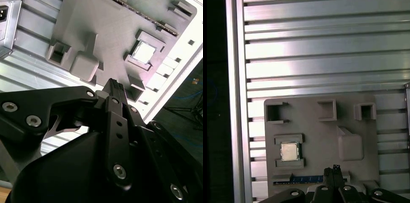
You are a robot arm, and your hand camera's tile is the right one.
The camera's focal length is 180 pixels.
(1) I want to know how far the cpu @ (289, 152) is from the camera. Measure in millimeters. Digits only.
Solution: 341
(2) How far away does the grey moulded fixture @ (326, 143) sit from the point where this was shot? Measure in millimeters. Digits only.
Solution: 348
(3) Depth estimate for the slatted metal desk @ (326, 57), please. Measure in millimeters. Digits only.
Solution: 364
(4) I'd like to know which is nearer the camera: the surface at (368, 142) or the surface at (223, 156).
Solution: surface at (368, 142)
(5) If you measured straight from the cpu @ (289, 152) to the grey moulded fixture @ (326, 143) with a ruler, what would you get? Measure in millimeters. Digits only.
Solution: 74
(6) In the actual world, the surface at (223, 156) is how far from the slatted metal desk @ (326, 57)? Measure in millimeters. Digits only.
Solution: 1195
